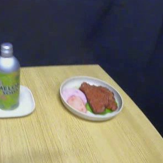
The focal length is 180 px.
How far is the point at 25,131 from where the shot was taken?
41.1 cm

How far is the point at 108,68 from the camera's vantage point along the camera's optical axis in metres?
0.92

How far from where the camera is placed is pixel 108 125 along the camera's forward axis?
1.638 feet

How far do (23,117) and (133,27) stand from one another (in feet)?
2.22

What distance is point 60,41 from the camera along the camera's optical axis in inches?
29.27

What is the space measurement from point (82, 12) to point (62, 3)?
0.303 ft

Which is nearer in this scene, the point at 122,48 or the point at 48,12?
the point at 48,12

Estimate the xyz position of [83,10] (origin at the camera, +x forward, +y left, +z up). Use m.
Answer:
(0.685, -0.028, 0.325)

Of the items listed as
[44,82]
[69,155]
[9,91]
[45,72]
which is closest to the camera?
[69,155]

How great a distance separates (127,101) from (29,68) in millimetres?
398

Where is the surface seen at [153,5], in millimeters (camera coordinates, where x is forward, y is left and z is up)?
(773, -392, 421)

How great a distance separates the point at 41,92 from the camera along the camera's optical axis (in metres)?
0.56

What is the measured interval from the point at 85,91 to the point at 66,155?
0.817 feet

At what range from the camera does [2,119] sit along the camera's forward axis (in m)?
0.43

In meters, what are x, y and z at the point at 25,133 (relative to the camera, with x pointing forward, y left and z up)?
(0.404, 0.131, -0.146)

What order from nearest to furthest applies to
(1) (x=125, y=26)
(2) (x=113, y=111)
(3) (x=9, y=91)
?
(3) (x=9, y=91)
(2) (x=113, y=111)
(1) (x=125, y=26)

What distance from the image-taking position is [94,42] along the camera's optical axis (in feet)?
2.64

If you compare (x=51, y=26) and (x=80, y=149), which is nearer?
(x=80, y=149)

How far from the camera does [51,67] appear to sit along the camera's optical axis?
0.73 meters

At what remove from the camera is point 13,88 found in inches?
16.46

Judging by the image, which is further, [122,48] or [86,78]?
[122,48]

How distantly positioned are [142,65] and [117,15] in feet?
1.01

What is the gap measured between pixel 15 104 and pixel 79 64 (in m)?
0.47
